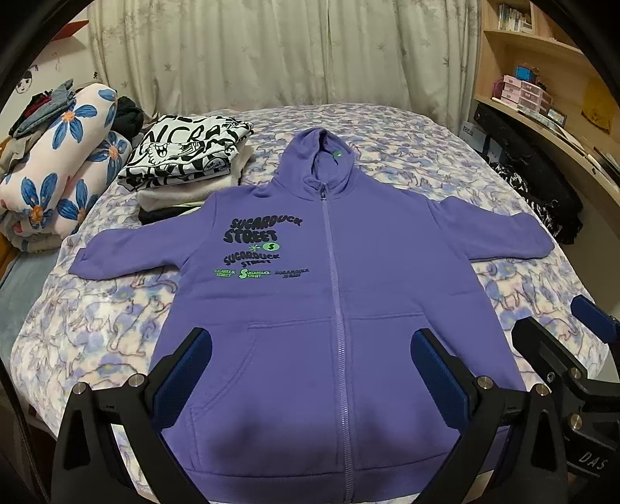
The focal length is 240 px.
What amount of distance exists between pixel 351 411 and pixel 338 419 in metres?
0.017

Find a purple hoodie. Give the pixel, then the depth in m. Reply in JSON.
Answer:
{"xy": [329, 310], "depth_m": 0.311}

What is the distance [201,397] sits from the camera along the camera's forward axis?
0.221 meters

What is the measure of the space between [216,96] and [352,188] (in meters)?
1.227

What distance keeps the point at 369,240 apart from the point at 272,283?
18.2 centimetres

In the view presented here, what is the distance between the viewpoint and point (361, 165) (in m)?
0.596

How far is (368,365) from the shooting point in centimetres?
25.2

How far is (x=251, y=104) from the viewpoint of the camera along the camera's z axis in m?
1.182

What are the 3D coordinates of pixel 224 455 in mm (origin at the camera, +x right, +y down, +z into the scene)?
(-87, 199, 177)

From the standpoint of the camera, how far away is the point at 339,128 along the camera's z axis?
2.644 feet

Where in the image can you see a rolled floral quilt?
(58, 175)

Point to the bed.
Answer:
(97, 330)

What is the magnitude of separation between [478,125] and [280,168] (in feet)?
4.182

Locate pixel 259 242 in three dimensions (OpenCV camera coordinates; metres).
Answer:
(-0.085, -0.036, 0.412)

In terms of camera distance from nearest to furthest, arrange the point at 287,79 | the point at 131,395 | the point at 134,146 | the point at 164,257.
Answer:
1. the point at 131,395
2. the point at 164,257
3. the point at 134,146
4. the point at 287,79

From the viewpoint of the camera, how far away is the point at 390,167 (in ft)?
1.990

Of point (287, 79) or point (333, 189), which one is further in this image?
point (287, 79)

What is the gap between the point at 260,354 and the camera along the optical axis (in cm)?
26.6

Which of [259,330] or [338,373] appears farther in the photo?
[259,330]

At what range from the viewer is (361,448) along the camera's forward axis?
18.3cm
